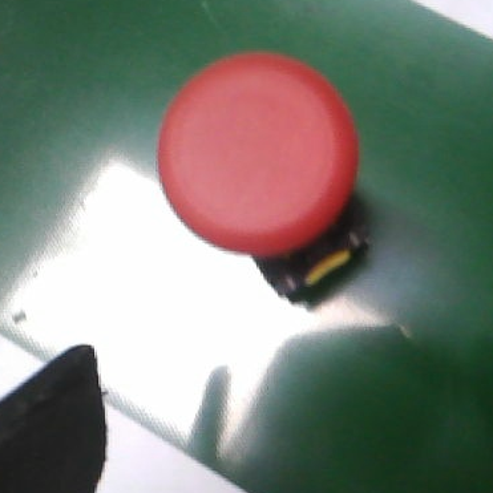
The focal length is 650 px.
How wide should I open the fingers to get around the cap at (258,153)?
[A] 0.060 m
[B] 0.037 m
[B]
